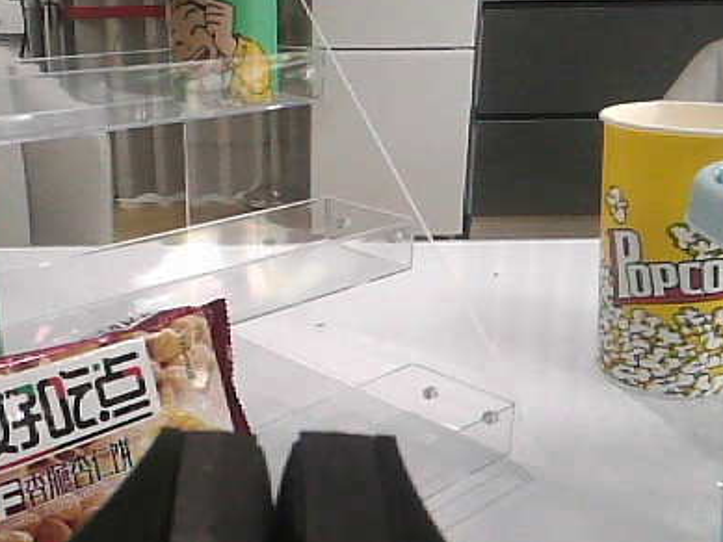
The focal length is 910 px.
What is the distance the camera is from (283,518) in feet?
0.326

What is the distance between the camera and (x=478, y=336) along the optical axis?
71.0 centimetres

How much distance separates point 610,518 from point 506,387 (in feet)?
0.515

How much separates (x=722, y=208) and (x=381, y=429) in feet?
0.866

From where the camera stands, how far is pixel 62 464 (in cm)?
34.4

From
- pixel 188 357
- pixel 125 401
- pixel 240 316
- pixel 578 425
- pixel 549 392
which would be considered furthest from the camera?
pixel 549 392

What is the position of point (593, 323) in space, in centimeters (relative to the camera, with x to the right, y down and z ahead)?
(18.1, 4.2, 73.8)

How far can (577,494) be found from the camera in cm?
49.9

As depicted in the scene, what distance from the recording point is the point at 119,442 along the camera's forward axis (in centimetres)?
36.2

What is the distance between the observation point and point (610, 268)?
0.616 meters

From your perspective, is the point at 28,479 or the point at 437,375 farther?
the point at 437,375

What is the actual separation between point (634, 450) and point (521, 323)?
20.2cm

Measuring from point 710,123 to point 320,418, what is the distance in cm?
32.1

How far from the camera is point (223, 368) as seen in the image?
0.404 metres

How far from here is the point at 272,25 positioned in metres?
0.550

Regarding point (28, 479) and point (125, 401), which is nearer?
point (28, 479)

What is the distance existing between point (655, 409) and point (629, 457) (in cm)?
7.1

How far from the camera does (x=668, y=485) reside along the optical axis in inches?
20.15

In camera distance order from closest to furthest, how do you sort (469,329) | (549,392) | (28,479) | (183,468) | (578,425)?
(183,468) → (28,479) → (578,425) → (549,392) → (469,329)

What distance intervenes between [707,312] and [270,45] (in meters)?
0.314

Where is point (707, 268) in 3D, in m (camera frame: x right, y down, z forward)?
(0.208, -0.001, 0.577)

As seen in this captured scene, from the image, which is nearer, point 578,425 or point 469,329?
point 578,425

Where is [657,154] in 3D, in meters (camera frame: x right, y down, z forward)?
(0.174, -0.069, 0.564)
